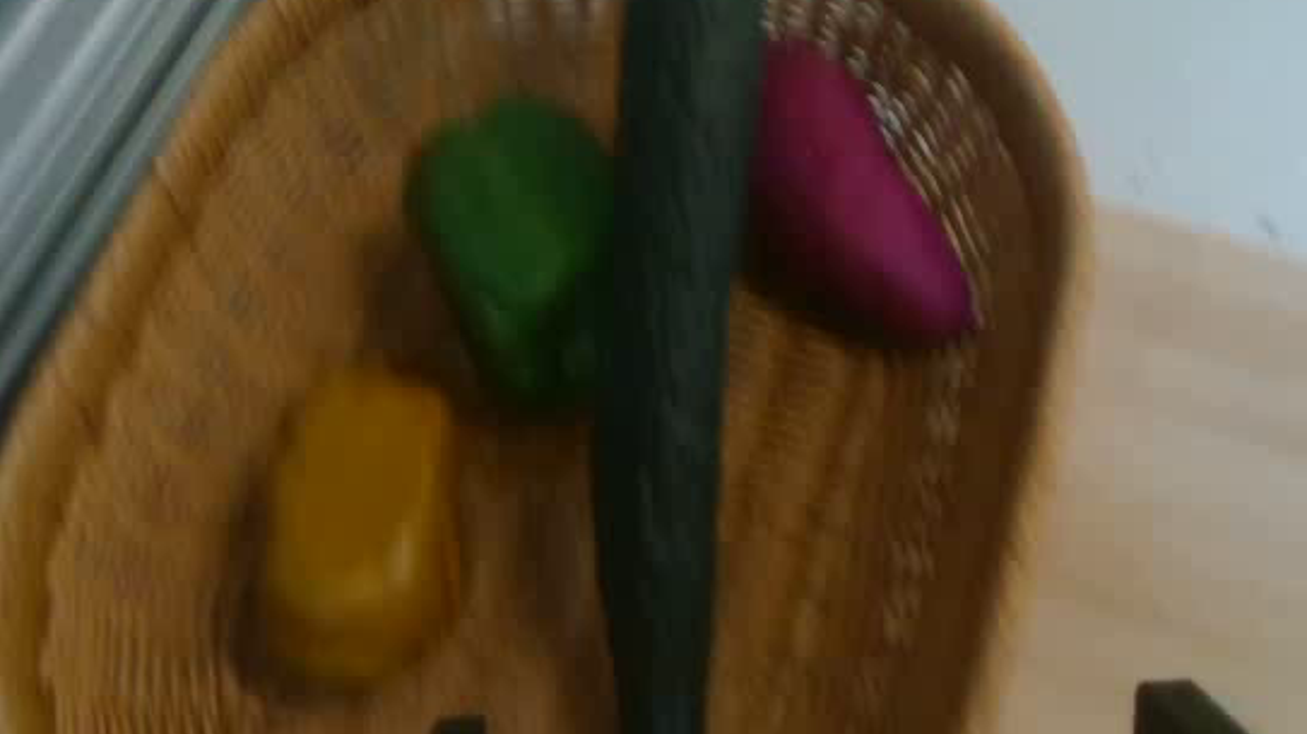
Left or right: in which direction does the blocky yellow bell pepper at x=357, y=525 need to move to be horizontally centred, with the camera kept still? -> right
What horizontal direction, left or right, takes the long dark green cucumber to the blocky yellow bell pepper at x=357, y=525 in this picture? -> left
Image-space vertical direction needed to move the long dark green cucumber onto the lumpy green bell pepper at x=516, y=237: up or down? -> up
What vertical direction in the picture is the blocky yellow bell pepper at x=357, y=525 from the lumpy green bell pepper at x=516, y=237, up or down? -> down
I need to know whether the blocky yellow bell pepper at x=357, y=525 is too wide for fingers that open to 3cm. Is it? Return a boolean. -> true
